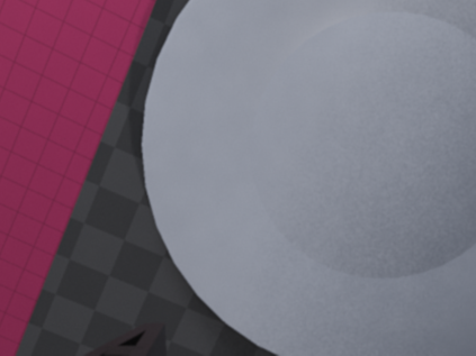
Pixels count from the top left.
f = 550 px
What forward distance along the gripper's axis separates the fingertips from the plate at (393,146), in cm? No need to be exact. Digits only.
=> 19
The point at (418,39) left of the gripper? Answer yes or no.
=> no
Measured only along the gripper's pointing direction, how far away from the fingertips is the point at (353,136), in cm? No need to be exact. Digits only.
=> 19
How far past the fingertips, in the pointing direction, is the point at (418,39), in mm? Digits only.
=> 190
